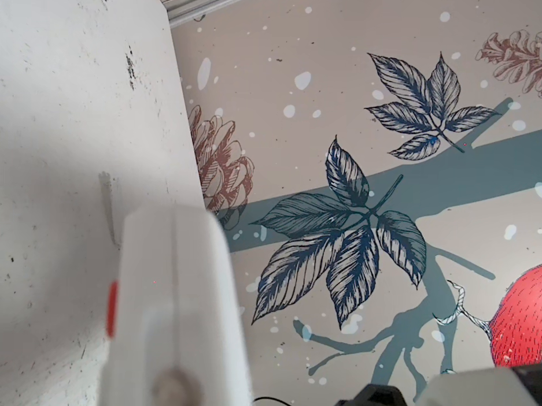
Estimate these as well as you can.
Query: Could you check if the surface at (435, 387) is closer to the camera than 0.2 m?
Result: yep
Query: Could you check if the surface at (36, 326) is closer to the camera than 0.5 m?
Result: yep
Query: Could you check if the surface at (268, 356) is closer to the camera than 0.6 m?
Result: nope
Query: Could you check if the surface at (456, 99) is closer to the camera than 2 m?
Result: yep
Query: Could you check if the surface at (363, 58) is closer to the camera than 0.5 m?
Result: nope
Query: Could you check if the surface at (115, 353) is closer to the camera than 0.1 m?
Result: yep
